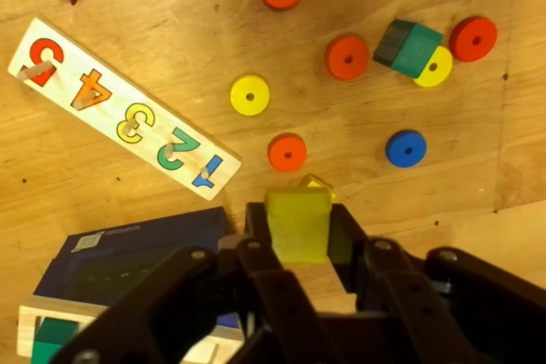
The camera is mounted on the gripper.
The span of the blue disc at pixel <405, 148> from edge to edge is 4.1 centimeters.
Along the camera's viewing axis, the yellow disc at pixel <249, 94> is 35.0 centimeters out.
From where the picture was taken, the tray at pixel <26, 330> is about 28.5 centimeters away.
For the blue disc at pixel <405, 148> versus the yellow block at pixel <299, 225>, closer to the camera is the yellow block.
